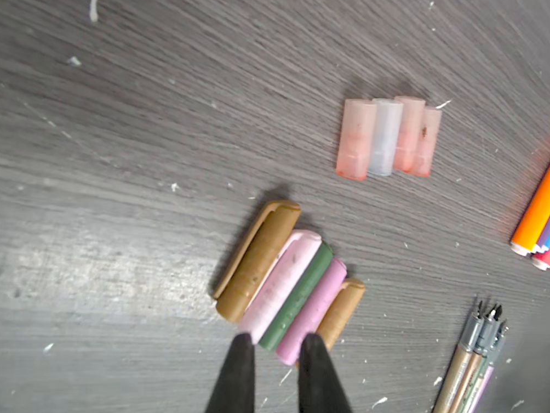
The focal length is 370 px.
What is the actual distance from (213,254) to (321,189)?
0.206 ft

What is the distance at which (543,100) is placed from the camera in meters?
0.275

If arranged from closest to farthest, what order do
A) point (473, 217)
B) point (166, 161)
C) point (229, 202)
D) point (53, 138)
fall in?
1. point (53, 138)
2. point (166, 161)
3. point (229, 202)
4. point (473, 217)

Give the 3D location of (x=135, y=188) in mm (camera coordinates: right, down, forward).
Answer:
(-54, -7, 142)

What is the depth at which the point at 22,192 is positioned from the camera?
12.3 cm

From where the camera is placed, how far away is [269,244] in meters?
0.175

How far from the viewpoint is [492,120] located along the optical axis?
0.820 feet

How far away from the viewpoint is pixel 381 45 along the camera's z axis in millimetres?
175

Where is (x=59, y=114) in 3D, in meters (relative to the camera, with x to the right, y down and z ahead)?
(-0.072, -0.029, 0.119)

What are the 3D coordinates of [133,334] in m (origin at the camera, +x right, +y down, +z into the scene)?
(-0.061, 0.050, 0.168)

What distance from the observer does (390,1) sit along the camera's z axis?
168mm

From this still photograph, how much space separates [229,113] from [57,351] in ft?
0.362

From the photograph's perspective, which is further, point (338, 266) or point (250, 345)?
point (338, 266)

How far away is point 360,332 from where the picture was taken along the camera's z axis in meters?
0.258

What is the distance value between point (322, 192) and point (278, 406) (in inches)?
5.08

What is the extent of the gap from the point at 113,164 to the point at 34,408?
0.097 m

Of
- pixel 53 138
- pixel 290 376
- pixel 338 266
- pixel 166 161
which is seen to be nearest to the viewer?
pixel 53 138

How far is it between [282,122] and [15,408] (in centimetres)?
14.9

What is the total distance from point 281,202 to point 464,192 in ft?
0.517

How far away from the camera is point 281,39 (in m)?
0.148

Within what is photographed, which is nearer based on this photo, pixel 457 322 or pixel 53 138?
pixel 53 138

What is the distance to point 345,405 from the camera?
0.076 meters
